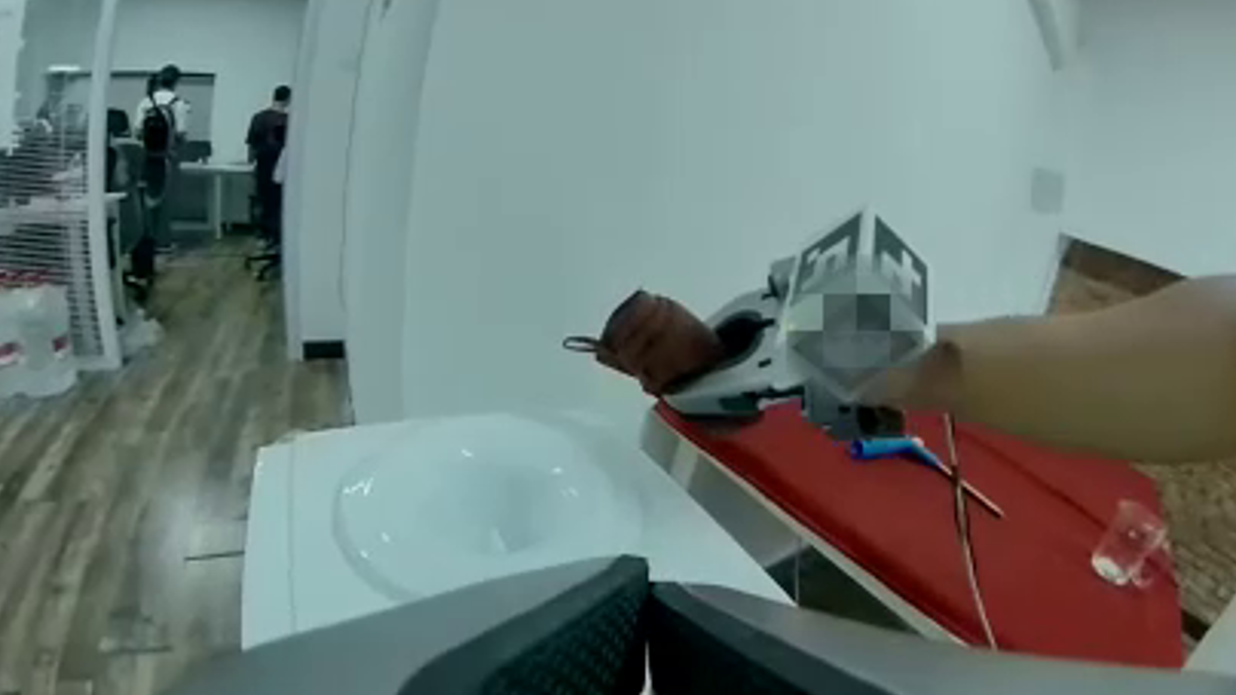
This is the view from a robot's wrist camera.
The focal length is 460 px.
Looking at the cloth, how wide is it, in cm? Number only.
7.7
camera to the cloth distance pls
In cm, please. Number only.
33.1
